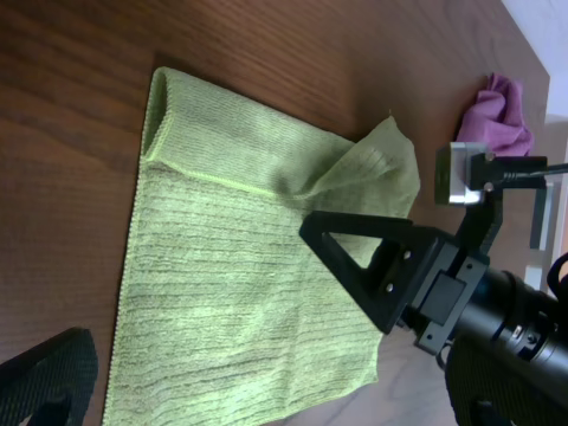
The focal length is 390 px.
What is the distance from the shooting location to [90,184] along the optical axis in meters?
0.195

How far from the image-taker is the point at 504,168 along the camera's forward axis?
0.235 metres

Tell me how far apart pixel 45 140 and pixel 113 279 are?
0.265ft

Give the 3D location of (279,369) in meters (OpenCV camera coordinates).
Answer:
(-0.004, 0.129, 0.315)

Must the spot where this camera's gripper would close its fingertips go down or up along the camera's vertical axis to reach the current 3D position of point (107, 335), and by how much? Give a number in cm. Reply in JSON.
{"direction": "down", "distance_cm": 3.5}

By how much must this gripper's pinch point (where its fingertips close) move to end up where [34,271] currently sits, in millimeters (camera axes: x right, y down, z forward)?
(-116, -5, 86)

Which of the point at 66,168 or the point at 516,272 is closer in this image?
the point at 66,168

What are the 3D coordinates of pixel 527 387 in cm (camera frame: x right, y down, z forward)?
(4.3, 3.1, 6.9)

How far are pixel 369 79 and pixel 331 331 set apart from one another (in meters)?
0.241

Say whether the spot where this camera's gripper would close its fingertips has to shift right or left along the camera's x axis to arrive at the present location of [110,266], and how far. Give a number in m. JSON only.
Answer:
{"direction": "left", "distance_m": 0.091}

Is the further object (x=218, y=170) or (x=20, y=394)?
(x=218, y=170)

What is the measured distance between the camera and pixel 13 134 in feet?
0.554

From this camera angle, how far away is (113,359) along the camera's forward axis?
212 mm

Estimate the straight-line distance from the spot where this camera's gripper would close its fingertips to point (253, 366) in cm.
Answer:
21.5

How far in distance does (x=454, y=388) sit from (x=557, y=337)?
183mm

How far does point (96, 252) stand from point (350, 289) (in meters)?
0.147

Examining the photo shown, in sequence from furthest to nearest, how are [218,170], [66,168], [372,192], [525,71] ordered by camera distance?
[525,71] → [372,192] → [218,170] → [66,168]

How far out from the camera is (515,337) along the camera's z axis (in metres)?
0.231

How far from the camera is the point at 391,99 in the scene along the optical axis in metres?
0.398

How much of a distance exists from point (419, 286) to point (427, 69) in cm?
32.4

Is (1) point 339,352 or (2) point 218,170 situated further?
(1) point 339,352

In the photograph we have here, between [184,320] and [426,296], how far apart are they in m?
0.149

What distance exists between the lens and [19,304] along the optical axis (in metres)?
0.177

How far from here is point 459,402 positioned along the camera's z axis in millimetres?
91

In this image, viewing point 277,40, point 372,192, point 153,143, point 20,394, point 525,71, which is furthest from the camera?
point 525,71

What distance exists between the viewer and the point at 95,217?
7.82 inches

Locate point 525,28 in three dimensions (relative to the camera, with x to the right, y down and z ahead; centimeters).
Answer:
(42.3, -32.2, 68.5)
